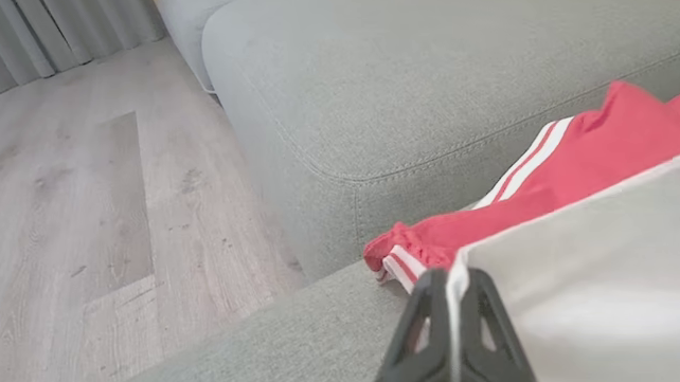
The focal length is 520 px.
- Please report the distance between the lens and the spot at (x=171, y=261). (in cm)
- 108.9 centimeters
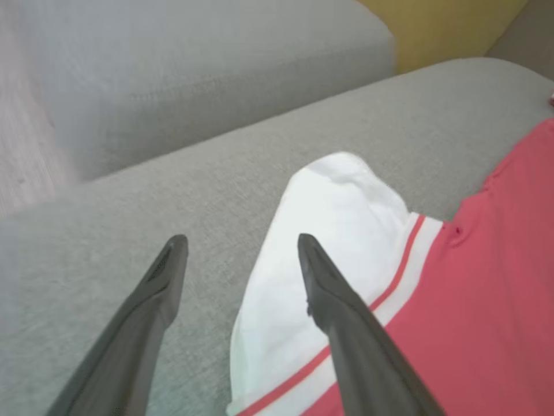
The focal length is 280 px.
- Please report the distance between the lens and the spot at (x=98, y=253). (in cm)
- 15.0 centimeters
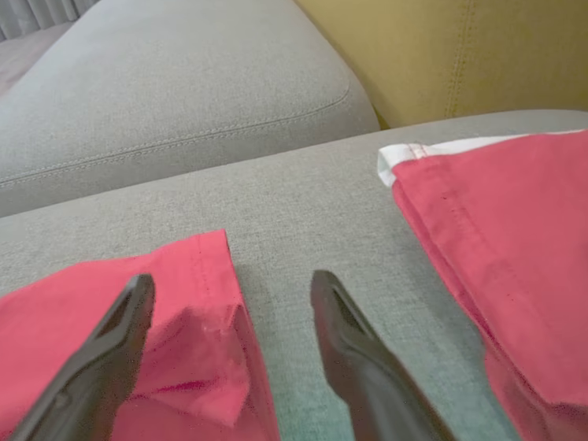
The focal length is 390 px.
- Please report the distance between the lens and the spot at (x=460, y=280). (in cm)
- 14.2 centimeters
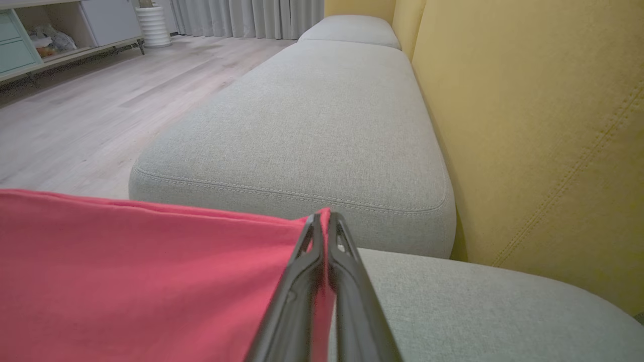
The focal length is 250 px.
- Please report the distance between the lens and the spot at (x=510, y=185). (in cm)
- 32.0 centimeters
